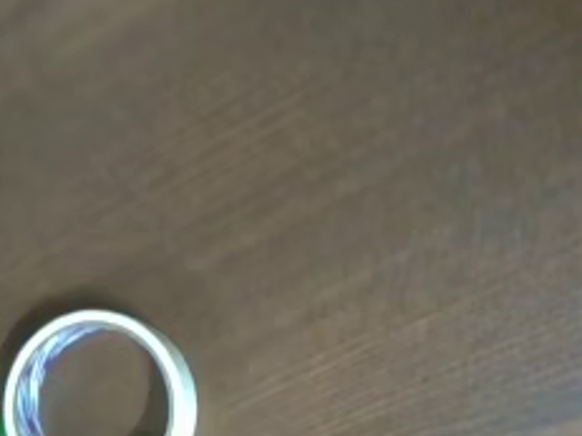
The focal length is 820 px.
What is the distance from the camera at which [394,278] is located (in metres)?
0.391

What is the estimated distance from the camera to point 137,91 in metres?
0.428

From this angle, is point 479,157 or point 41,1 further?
point 41,1

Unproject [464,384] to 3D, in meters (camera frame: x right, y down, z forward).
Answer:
(0.073, 0.073, 0.379)

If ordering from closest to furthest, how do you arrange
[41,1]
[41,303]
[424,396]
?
[424,396] → [41,303] → [41,1]

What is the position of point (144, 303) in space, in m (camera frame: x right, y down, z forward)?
(-0.074, 0.043, 0.405)

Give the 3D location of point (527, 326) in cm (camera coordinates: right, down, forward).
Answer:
(10.0, 4.7, 38.0)

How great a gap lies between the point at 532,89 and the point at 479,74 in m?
0.024

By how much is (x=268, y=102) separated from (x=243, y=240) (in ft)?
0.235

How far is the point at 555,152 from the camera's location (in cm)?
39.3

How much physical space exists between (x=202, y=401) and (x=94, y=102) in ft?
0.550

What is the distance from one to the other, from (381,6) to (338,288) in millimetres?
142

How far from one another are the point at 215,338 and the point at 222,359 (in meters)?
0.010

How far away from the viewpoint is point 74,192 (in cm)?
42.2

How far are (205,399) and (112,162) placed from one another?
0.131 meters

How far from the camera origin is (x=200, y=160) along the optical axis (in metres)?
0.416

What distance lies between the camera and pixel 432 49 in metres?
0.410

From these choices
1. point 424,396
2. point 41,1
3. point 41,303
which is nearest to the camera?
point 424,396

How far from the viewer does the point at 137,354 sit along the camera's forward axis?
0.401 meters

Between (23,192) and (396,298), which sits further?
(23,192)

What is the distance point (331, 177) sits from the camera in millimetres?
405

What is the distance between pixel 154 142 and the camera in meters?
0.421
